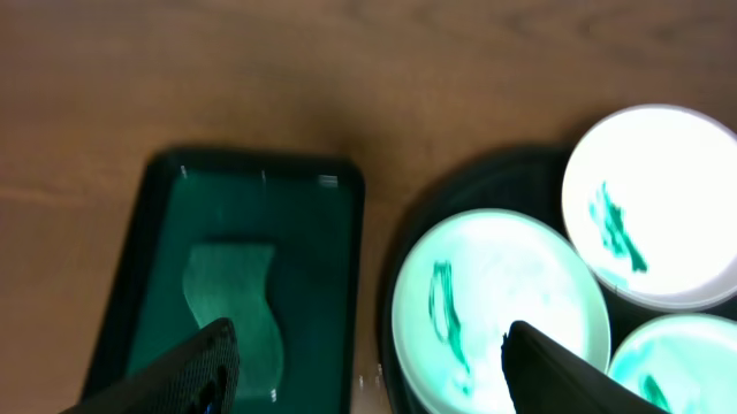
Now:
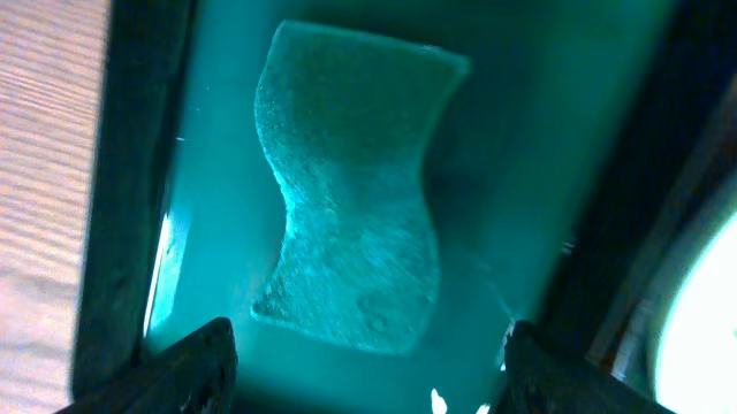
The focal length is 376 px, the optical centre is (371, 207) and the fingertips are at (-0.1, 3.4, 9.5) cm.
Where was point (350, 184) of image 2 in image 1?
[230, 305]
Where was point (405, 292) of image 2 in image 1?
[264, 355]
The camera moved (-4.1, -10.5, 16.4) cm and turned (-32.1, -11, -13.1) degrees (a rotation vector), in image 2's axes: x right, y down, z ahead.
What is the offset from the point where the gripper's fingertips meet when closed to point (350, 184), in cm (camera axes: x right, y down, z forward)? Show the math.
Same point in image 1: (230, 305)
Lens distortion: small
With the camera's turn undone = (230, 305) rotated by (32.1, 11, 13.1) degrees = (312, 64)
Parallax in y = 64 - 184 = -120 px
Pixels from centre = 64 - 207 = -143 px
Depth = (focal length * move down - pixels from centre * move ahead) / parallax = (376 * (-10.5) - (-143) * 16.4) / (-120) = (-3948 - (-2345.2)) / (-120) = -1602.8 / (-120) = 13.4 cm
Right of the camera = (x - centre x) * depth / focal length = (350 - 371) * 13.4 / 376 = -0.7 cm
Down from the camera = (y - centre y) * depth / focal length = (184 - 207) * 13.4 / 376 = -0.8 cm
Offset = (right, down, depth) - fingertips = (-0.7, -0.8, 13.4) - (-0.1, 3.4, 9.5) = (-0.6, -4.2, 3.9) cm
Would closing now pinch that exact spot? no
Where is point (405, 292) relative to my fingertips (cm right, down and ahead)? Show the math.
Same point in image 1: (264, 355)
Lens distortion: small
With the camera's turn undone = (264, 355) rotated by (32.1, 11, 13.1) degrees = (338, 118)
Parallax in y = 118 - 292 = -174 px
Pixels from centre = 118 - 207 = -89 px
Depth = (focal length * move down - pixels from centre * move ahead) / parallax = (376 * (-10.5) - (-89) * 16.4) / (-174) = (-3948 - (-1459.6)) / (-174) = -2488.4 / (-174) = 14.3 cm
Right of the camera = (x - centre x) * depth / focal length = (405 - 371) * 14.3 / 376 = 1.3 cm
Down from the camera = (y - centre y) * depth / focal length = (292 - 207) * 14.3 / 376 = 3.2 cm
Offset = (right, down, depth) - fingertips = (1.3, 3.2, 14.3) - (-0.1, 3.4, 9.5) = (1.4, -0.2, 4.8) cm
Would closing now pinch that exact spot? no
